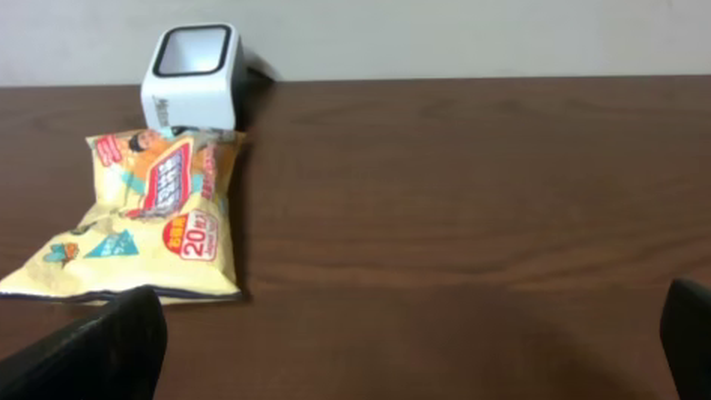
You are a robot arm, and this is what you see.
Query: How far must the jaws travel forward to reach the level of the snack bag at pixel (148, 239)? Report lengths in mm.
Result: 177 millimetres
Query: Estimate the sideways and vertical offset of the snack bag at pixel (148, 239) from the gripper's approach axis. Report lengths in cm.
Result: left: 16.0 centimetres / down: 10.1 centimetres
